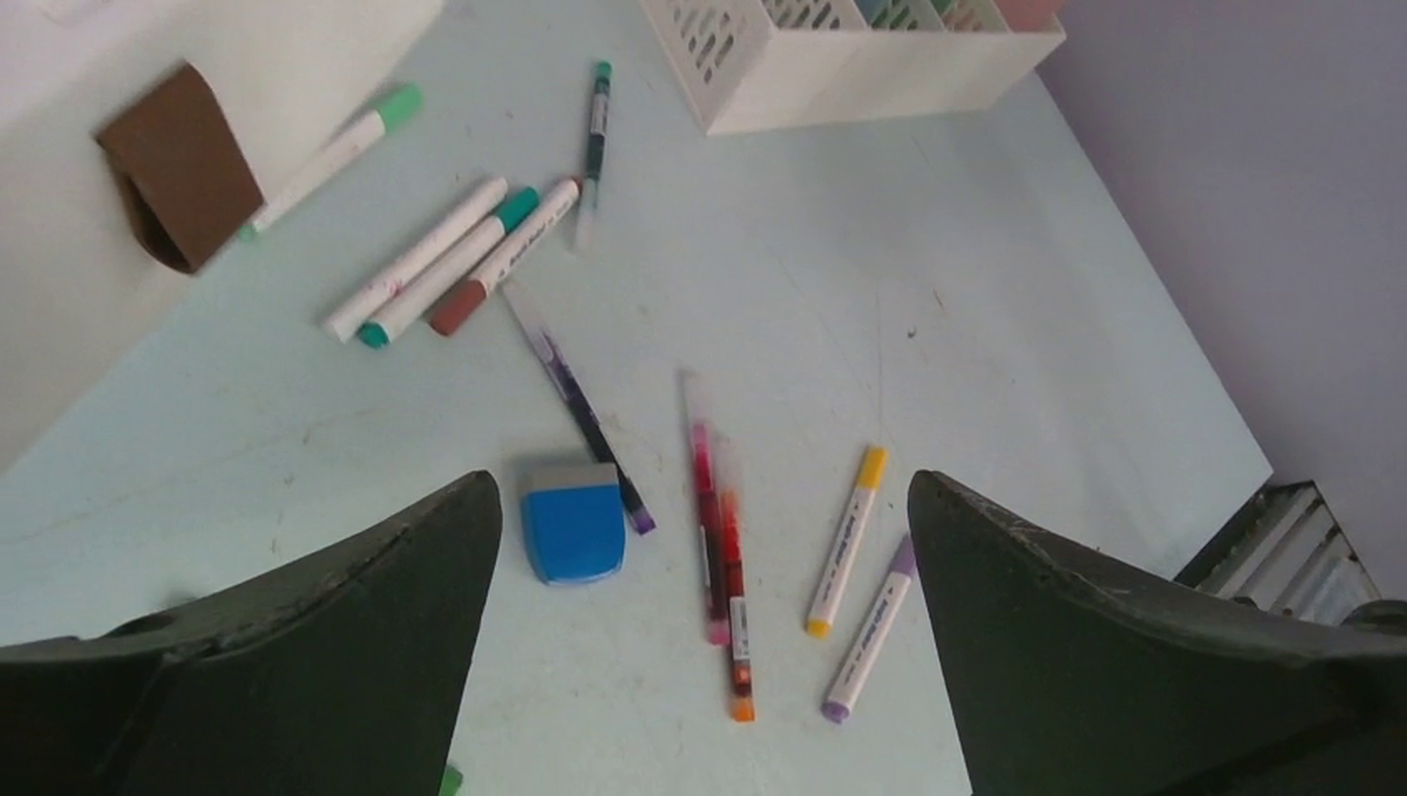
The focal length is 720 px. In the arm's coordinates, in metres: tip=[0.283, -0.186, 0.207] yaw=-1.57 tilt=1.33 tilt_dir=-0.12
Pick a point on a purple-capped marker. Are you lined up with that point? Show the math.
Purple-capped marker: pixel (851, 675)
Where the gripper would land if it went straight down: (499, 608)
Gap right in the image ≈ 0.183 m
Gap up in the image ≈ -0.025 m
Image right, in the arm's axes = (cos(yaw), sin(yaw)) = (cos(-1.57), sin(-1.57)) = (0.001, -1.000)
Image up, in the arm's axes = (-sin(yaw), cos(yaw)) = (1.000, 0.001)
Move = gap right * image right + gap up * image up = 0.183 * (0.001, -1.000) + (-0.025) * (1.000, 0.001) = (-0.025, -0.183) m
Target = tip + move = (0.283, -0.186) + (-0.025, -0.183) = (0.258, -0.369) m
Distance to move = sqrt((-0.025)^2 + (-0.183)^2) = 0.185 m
Lined up (within 0.02 m)? 0.185 >= 0.02, so no
